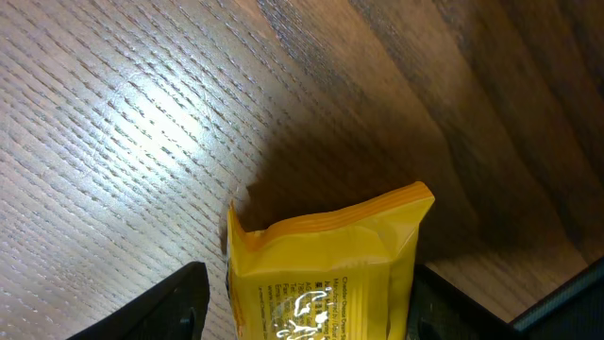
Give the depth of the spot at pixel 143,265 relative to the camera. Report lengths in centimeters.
approx. 10.9cm
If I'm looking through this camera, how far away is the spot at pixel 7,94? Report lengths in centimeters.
approx. 8.8cm
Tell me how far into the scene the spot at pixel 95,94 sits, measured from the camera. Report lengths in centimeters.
approx. 8.7cm
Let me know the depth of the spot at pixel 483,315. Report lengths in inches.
approx. 2.5in
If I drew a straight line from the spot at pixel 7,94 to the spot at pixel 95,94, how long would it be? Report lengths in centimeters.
approx. 2.6cm
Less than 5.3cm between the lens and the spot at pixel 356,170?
no
